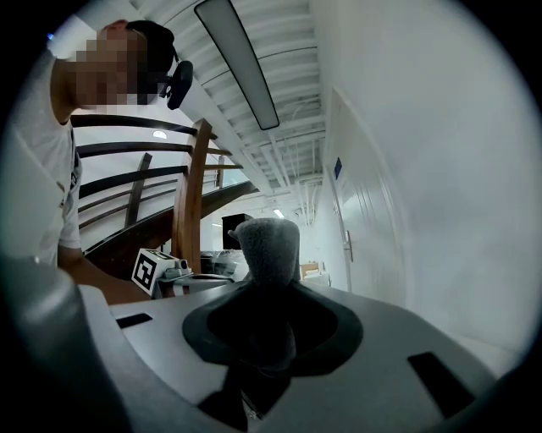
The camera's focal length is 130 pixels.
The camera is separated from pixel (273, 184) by 297.3 centimetres.
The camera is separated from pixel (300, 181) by 246.9 centimetres.
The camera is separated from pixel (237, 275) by 122.6 centimetres.
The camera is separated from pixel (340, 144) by 102.1 centimetres.
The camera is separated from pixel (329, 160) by 151.2 centimetres.
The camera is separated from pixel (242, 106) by 122.4 centimetres.
